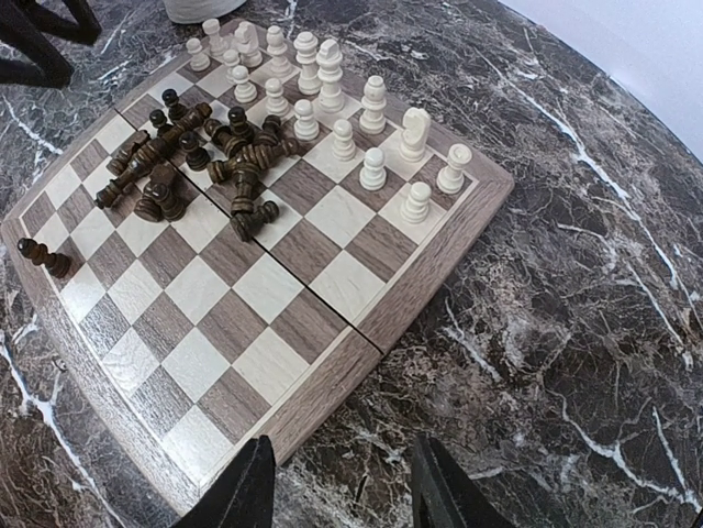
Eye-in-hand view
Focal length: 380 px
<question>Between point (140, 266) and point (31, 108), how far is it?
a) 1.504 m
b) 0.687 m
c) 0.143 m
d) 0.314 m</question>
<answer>d) 0.314 m</answer>
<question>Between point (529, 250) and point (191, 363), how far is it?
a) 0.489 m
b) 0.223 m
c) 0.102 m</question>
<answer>b) 0.223 m</answer>
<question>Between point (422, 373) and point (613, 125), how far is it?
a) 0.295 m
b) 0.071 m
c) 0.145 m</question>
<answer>a) 0.295 m</answer>
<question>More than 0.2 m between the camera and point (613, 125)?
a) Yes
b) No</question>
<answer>a) Yes</answer>
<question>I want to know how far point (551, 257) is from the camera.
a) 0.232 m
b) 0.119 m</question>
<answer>a) 0.232 m</answer>
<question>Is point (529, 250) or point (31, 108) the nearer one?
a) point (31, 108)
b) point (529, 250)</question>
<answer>b) point (529, 250)</answer>
